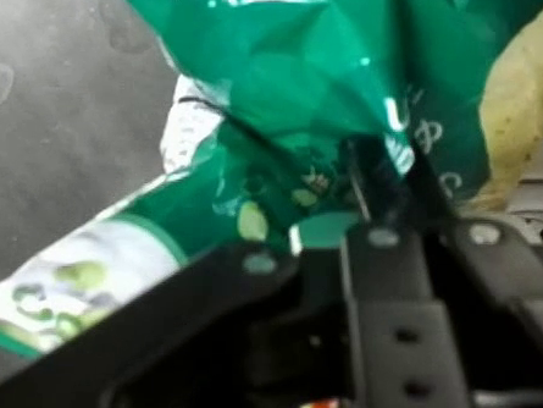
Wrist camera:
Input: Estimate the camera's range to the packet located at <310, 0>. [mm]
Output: 147 millimeters.
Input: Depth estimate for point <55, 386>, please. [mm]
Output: 97 millimeters.
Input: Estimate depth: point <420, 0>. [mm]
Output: 148 millimeters.
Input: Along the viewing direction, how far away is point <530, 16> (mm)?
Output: 155 millimeters.
